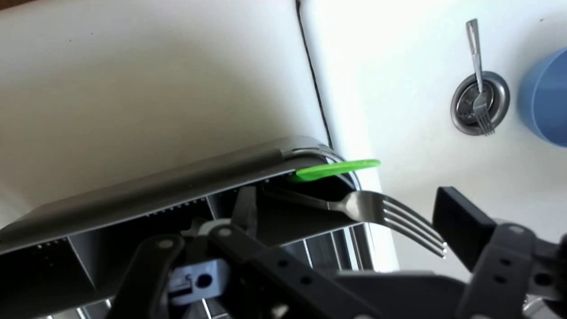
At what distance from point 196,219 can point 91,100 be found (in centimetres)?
20.0

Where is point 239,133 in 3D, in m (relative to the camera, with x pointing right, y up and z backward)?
(-0.048, 0.029, -0.365)

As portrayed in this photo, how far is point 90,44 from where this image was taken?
0.329m

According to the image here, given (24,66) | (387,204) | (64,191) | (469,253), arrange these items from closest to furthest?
(469,253)
(387,204)
(24,66)
(64,191)

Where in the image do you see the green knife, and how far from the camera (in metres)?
[338, 169], 0.206 metres

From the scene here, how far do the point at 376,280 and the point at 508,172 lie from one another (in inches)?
26.42

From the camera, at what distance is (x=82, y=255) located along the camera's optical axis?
0.228 meters

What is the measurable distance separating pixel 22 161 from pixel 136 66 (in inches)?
6.21

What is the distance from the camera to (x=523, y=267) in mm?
89

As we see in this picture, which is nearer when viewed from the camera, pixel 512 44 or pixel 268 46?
pixel 268 46

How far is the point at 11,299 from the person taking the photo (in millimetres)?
248

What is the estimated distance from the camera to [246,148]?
358mm

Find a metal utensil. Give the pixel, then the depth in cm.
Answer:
(361, 206), 22.4 cm

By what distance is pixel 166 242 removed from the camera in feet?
0.348

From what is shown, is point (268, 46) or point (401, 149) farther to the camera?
point (401, 149)

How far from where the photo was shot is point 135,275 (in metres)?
0.093

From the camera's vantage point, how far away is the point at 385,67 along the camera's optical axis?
0.546 meters

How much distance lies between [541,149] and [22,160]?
0.809 m

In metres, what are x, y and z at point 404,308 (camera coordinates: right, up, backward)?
(0.030, -0.037, -0.083)
